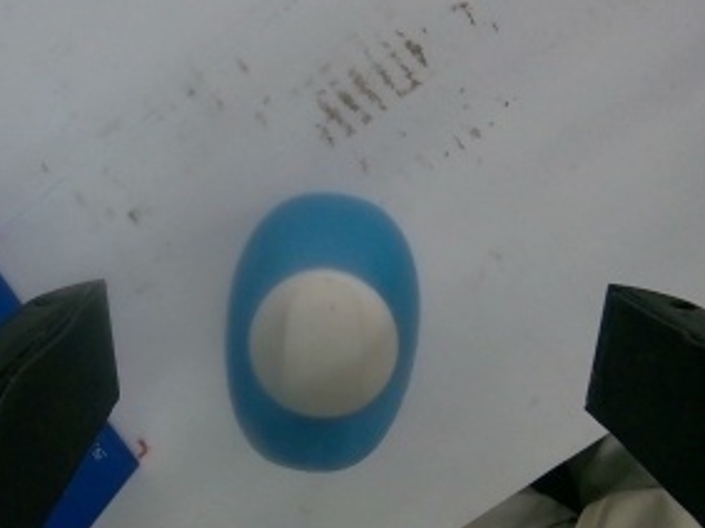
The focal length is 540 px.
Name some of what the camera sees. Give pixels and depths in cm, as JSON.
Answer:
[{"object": "white cap", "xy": [325, 342], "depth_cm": 12.3}]

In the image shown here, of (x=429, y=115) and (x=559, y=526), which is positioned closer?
(x=429, y=115)

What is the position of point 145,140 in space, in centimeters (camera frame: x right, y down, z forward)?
(-11.6, -6.9, 29.2)

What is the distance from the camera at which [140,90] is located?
29.0 cm

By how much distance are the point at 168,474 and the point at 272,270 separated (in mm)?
232

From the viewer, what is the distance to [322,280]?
0.12m

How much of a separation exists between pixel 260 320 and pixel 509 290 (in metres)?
0.22

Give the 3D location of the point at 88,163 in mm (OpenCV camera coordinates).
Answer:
(-149, -57, 291)

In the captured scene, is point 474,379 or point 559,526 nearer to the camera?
point 474,379

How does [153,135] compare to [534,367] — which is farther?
[534,367]

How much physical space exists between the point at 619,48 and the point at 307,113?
171mm

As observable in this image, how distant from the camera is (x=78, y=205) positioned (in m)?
0.29

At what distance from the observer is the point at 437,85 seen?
0.30 meters

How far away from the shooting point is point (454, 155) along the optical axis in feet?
1.00

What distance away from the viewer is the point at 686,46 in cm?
30.8

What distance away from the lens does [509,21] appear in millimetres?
301

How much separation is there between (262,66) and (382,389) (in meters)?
0.22

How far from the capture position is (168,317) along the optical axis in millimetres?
300
